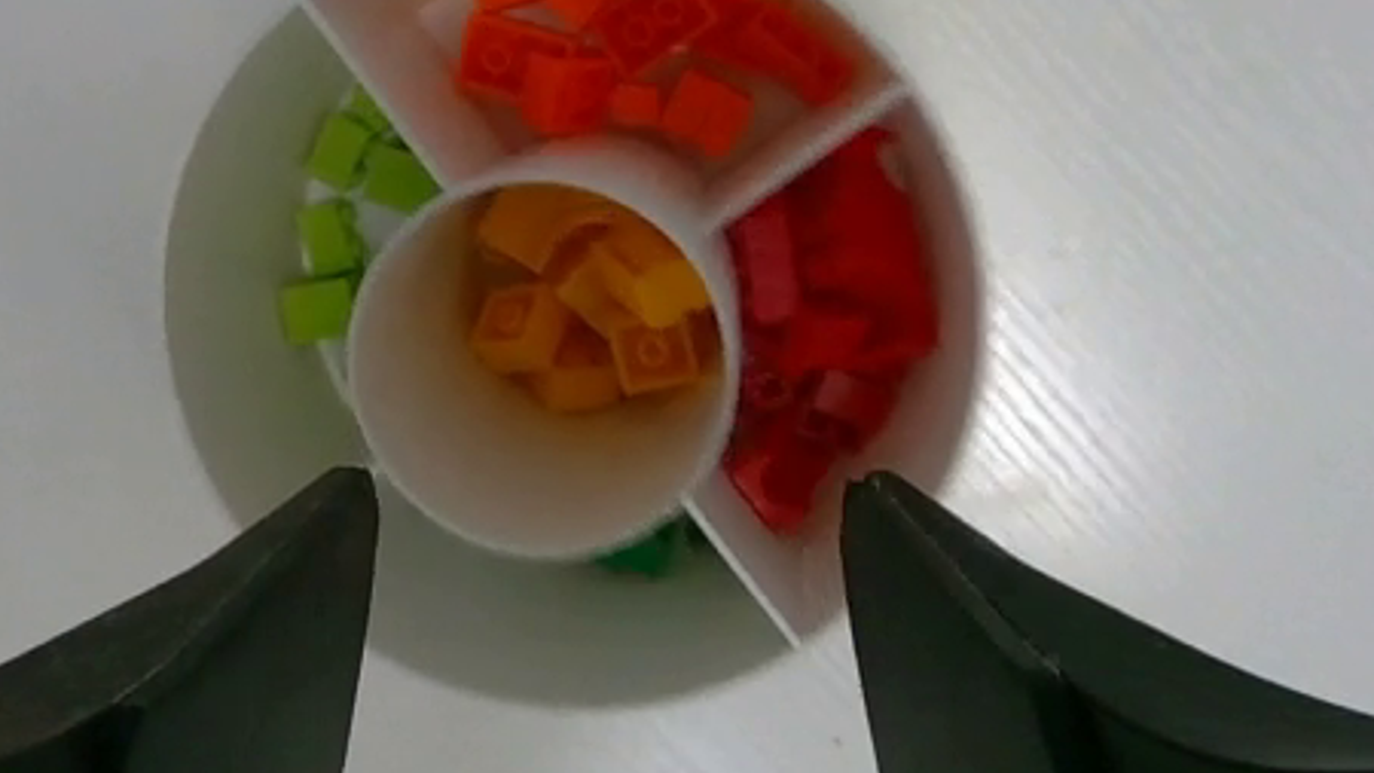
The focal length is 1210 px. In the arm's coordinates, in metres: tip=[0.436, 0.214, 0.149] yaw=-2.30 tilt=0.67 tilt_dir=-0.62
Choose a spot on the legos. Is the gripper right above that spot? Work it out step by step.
Legos: at (822, 304)
Spot straight below the gripper: (652, 332)
Offset right in the image: about 0.034 m
Offset up in the image: about 0.005 m
Image right, in the arm's axes = (cos(yaw), sin(yaw)) = (cos(-2.30), sin(-2.30)) = (-0.666, -0.746)
Image up, in the arm's axes = (-sin(yaw), cos(yaw)) = (0.746, -0.666)
Move = offset right * image right + offset up * image up = 0.034 * (-0.666, -0.746) + 0.005 * (0.746, -0.666) = (-0.019, -0.029) m
Target = tip + move = (0.436, 0.214) + (-0.019, -0.029) = (0.417, 0.185) m
Length of the move = sqrt((-0.019)^2 + (-0.029)^2) = 0.035 m
Lined up (within 0.02 m)? 0.035 >= 0.02, so no
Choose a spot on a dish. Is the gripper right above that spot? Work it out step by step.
Dish: at (258, 410)
Spot straight below the gripper: (652, 332)
Offset right in the image: about -0.080 m
Offset up in the image: about -0.015 m
Image right, in the arm's axes = (cos(yaw), sin(yaw)) = (cos(-2.30), sin(-2.30)) = (-0.666, -0.746)
Image up, in the arm's axes = (-sin(yaw), cos(yaw)) = (0.746, -0.666)
Move = offset right * image right + offset up * image up = -0.080 * (-0.666, -0.746) + (-0.015) * (0.746, -0.666) = (0.042, 0.070) m
Target = tip + move = (0.436, 0.214) + (0.042, 0.070) = (0.478, 0.284) m
Length of the move = sqrt(0.042^2 + 0.070^2) = 0.082 m
Lined up (within 0.02 m)? 0.082 >= 0.02, so no
